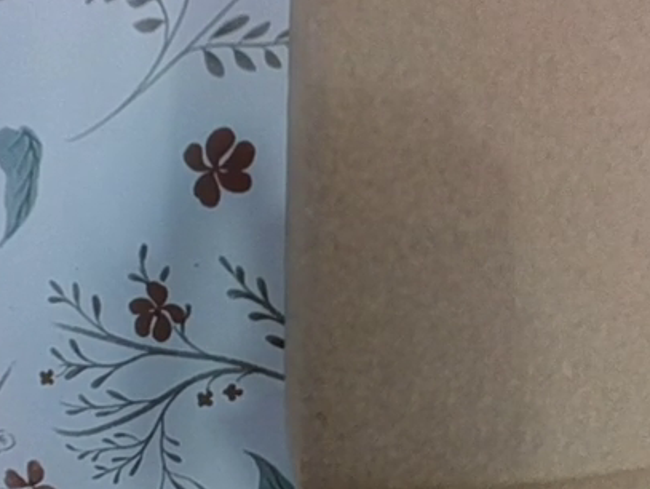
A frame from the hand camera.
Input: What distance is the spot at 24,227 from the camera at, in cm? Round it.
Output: 12 cm.
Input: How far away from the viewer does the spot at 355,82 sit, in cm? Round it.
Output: 6 cm.
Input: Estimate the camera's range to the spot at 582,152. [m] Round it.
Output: 0.06 m.
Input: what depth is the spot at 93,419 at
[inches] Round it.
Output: 5 in.
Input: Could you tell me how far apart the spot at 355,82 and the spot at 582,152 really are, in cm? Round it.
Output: 3 cm.
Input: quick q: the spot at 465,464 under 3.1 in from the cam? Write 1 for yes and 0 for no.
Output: 1
